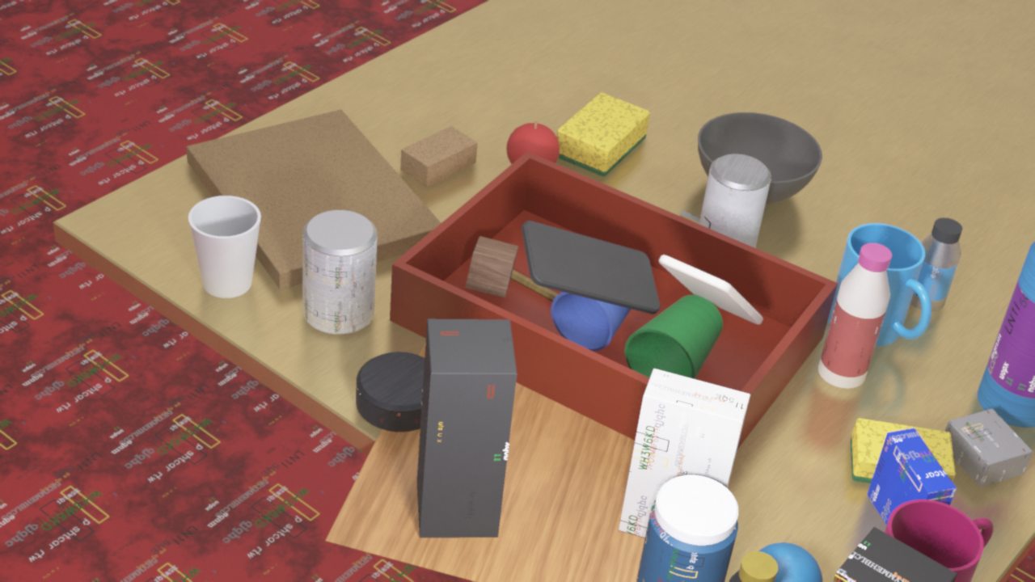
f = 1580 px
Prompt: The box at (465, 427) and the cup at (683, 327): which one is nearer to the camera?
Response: box

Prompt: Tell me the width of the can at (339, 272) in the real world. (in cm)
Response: 7

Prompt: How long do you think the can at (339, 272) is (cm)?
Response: 13

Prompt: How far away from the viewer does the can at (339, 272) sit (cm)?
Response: 156

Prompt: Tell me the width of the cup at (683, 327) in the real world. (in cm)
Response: 7

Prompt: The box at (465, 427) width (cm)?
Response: 8

